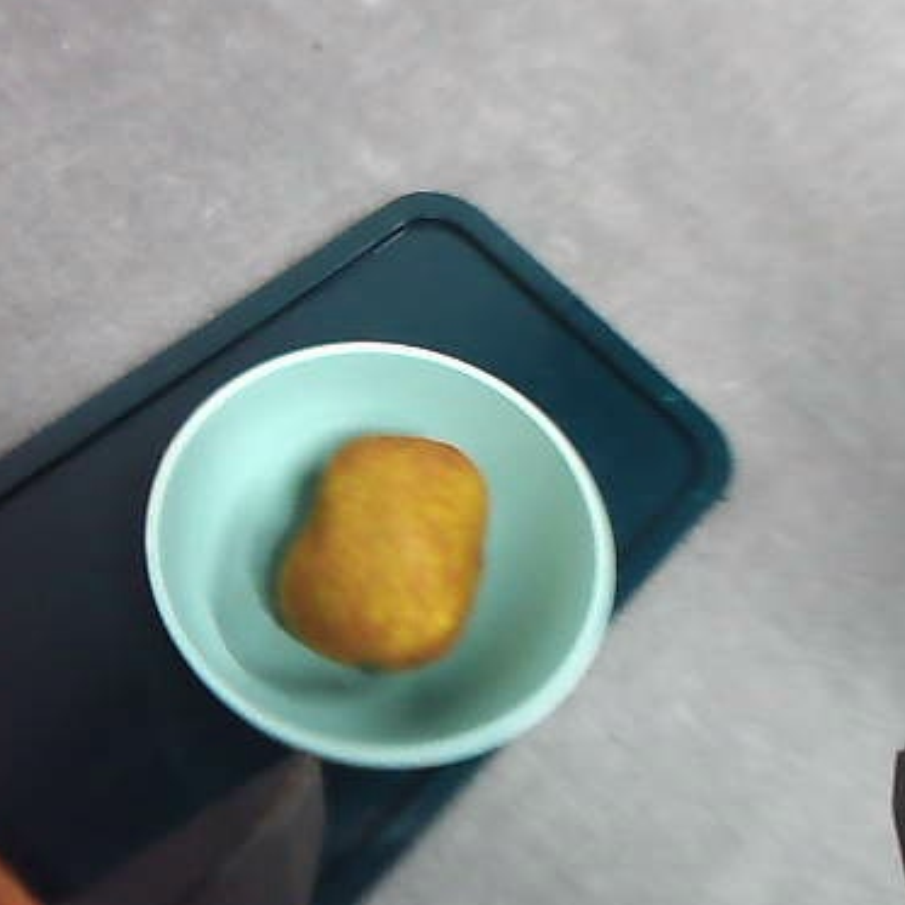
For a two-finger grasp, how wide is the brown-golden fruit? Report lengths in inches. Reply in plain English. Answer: About 2.0 in across.
